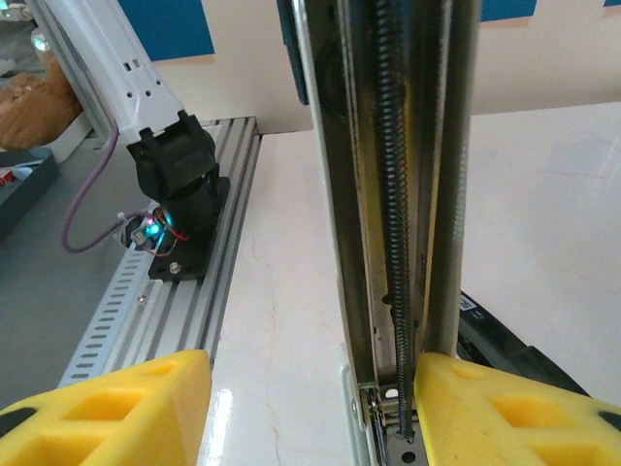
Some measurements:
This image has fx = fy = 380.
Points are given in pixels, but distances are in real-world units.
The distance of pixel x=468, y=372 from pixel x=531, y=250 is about 40 cm.
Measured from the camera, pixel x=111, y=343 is 40 cm away.
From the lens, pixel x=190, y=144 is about 42 cm away.
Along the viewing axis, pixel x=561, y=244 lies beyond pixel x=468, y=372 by 34 cm.
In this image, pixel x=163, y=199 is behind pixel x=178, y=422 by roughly 37 cm.
